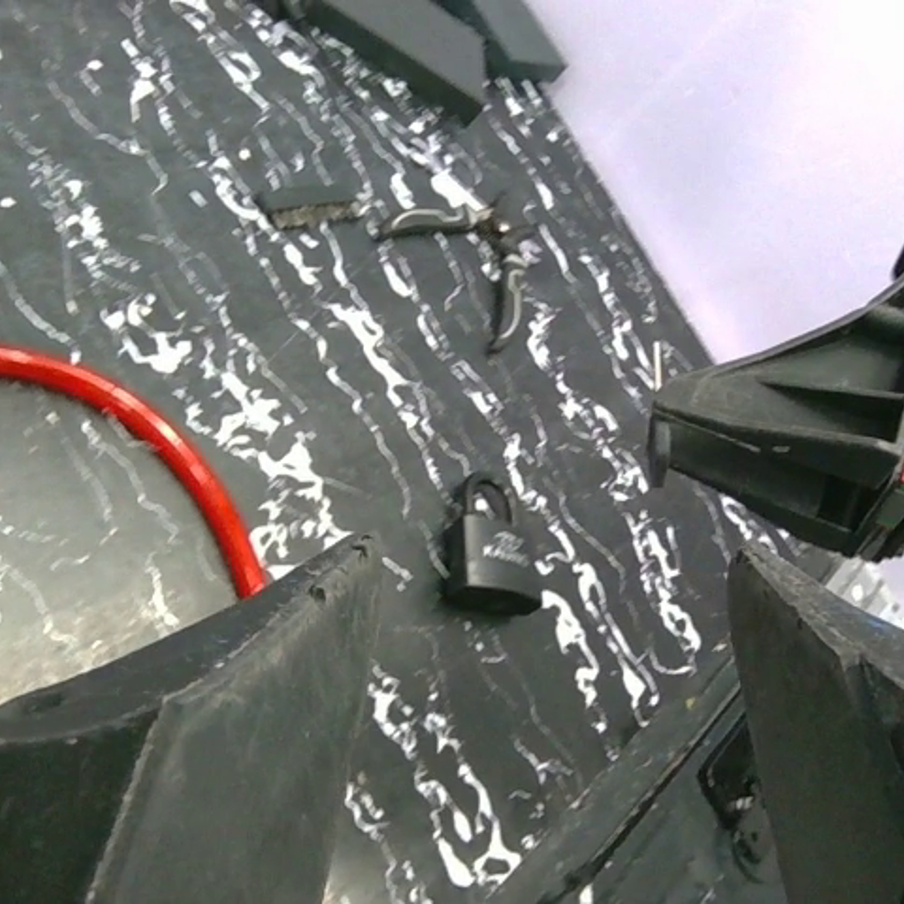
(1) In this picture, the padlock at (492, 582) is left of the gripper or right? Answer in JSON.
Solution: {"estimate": "left"}
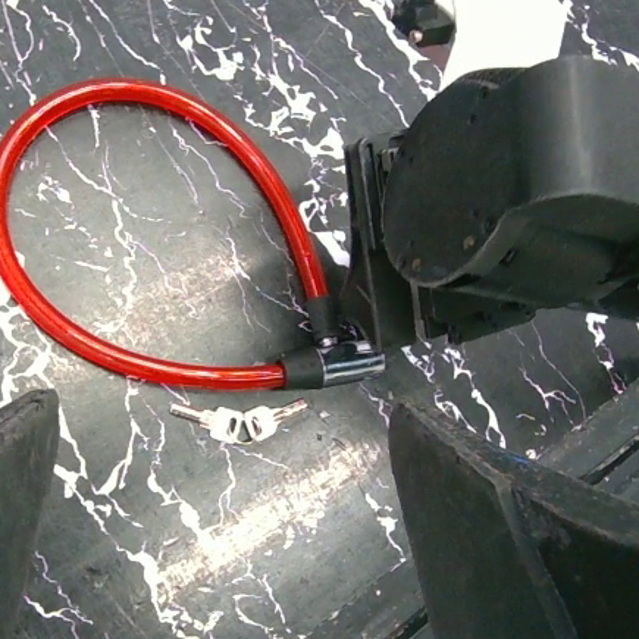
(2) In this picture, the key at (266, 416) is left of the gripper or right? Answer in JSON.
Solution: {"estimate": "right"}
